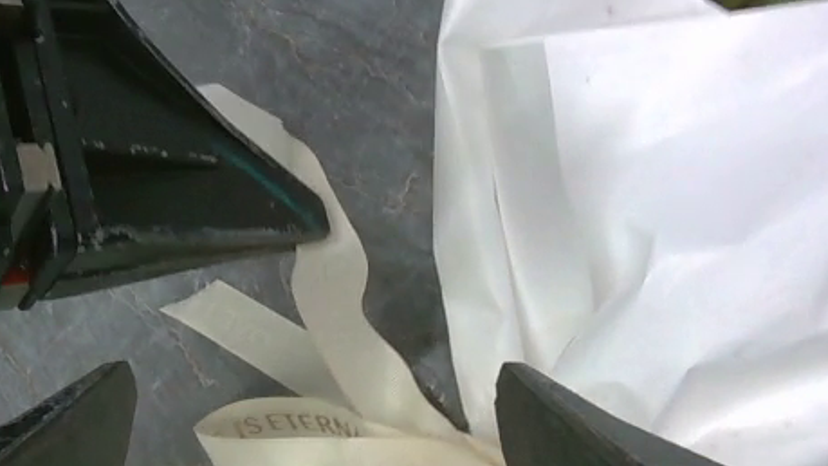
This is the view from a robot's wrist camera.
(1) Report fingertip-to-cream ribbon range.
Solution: 0.110 m
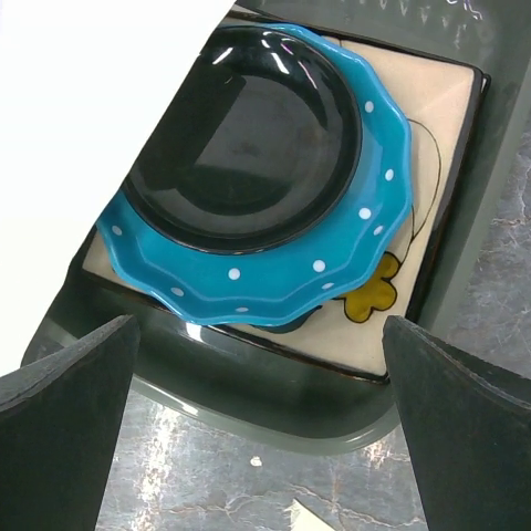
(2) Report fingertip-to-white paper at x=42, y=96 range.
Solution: 0.252 m
